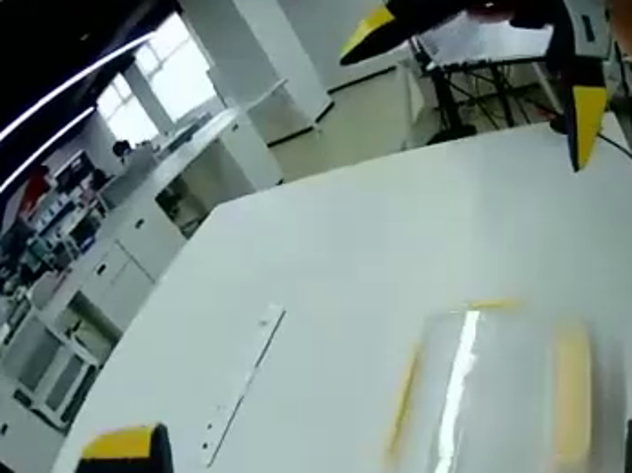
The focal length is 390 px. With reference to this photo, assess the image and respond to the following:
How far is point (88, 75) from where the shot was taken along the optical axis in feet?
14.814

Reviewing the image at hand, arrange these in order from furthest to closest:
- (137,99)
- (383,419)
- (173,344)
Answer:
(137,99)
(173,344)
(383,419)

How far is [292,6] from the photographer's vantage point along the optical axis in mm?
4559

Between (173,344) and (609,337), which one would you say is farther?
(173,344)

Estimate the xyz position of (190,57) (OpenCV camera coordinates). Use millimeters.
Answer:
(-1905, -2522, 4881)

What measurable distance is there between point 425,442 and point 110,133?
22.394 feet

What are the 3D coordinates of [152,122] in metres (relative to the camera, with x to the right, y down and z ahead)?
(-2.827, -1.880, 5.861)

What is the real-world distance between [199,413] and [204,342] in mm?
169

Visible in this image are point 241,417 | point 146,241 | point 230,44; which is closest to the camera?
point 241,417

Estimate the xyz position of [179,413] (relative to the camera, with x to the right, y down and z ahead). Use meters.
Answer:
(-0.252, 0.300, 0.591)

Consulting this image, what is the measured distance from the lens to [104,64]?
4.695 m

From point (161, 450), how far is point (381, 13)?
0.263 metres

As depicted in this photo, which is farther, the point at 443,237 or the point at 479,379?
the point at 443,237

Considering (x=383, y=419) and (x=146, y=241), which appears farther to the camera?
(x=146, y=241)

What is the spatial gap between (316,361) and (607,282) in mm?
392

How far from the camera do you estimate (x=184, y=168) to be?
2647mm

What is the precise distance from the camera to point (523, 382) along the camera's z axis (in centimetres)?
32.4

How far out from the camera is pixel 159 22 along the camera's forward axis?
15.358ft

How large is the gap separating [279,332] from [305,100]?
4027mm

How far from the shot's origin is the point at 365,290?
572 millimetres

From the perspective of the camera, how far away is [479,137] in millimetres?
738

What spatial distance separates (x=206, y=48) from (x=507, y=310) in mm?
4620

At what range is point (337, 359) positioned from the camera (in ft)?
1.626
